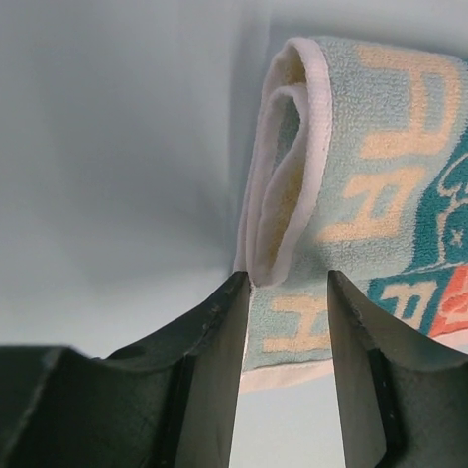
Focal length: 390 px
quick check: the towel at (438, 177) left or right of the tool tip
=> Right.
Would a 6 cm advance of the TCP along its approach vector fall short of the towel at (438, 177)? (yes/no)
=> No.
